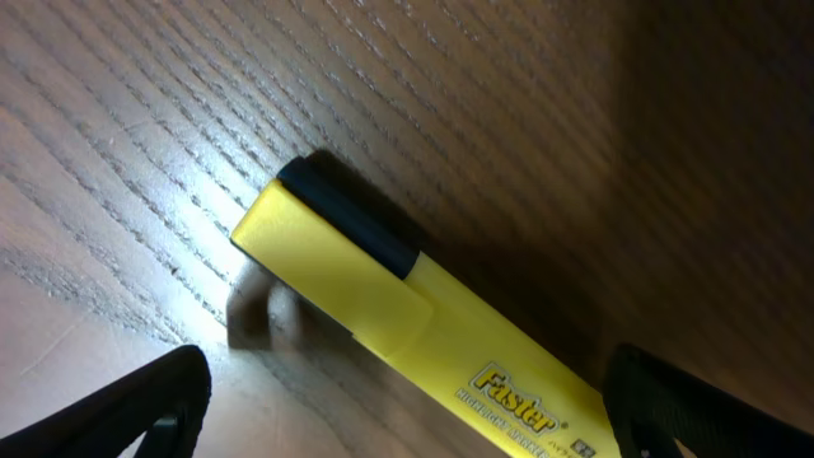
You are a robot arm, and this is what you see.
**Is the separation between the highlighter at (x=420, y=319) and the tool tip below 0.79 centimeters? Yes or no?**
no

